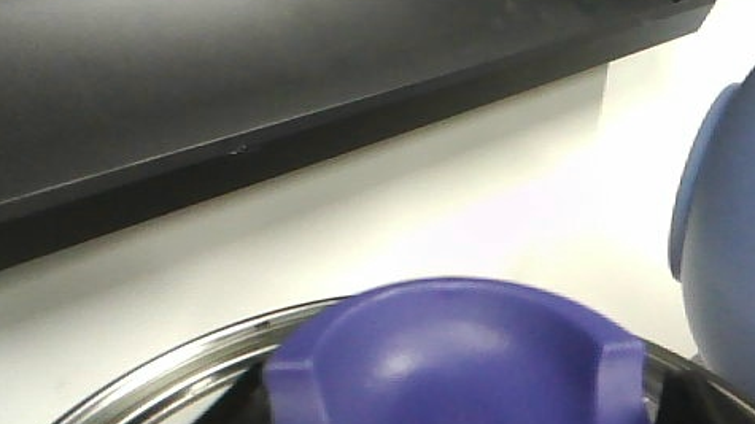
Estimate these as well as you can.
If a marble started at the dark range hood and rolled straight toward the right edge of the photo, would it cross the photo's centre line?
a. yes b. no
a

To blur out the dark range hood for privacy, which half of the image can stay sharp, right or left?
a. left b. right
b

